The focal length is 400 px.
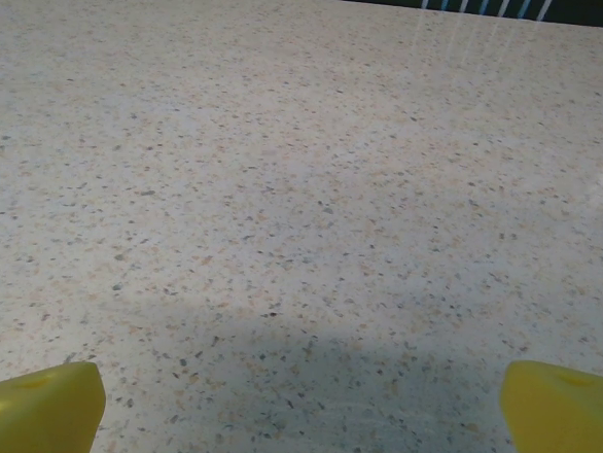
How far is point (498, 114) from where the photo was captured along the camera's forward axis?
29.0 cm

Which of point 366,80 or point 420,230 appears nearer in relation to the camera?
point 420,230

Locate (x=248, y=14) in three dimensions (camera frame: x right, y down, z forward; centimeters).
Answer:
(-4.9, -19.5, 37.1)

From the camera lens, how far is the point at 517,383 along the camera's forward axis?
0.088 metres

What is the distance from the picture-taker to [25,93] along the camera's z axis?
11.03 inches

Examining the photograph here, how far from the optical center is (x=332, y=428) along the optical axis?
153 mm

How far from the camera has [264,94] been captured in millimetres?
292

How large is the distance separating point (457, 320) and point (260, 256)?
98mm

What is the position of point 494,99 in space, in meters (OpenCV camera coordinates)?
(0.144, -0.095, 0.302)

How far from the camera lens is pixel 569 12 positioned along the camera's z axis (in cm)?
38.4

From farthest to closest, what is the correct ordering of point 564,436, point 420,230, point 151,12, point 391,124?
point 151,12, point 391,124, point 420,230, point 564,436

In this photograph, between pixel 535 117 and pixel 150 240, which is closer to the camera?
pixel 150 240

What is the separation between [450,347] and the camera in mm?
177

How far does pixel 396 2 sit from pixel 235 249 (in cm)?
32.6

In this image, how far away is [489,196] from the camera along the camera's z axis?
237 mm

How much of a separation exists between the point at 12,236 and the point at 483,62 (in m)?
0.357

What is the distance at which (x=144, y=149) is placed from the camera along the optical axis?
0.248m

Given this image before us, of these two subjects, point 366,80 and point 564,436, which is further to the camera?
point 366,80

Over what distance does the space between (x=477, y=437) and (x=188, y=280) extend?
139 mm

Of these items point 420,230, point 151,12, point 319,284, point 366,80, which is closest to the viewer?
point 319,284

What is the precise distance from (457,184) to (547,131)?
96 mm

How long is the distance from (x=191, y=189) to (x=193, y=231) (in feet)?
0.099

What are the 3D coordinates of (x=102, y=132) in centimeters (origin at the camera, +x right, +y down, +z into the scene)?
(-12.8, -6.1, 25.7)
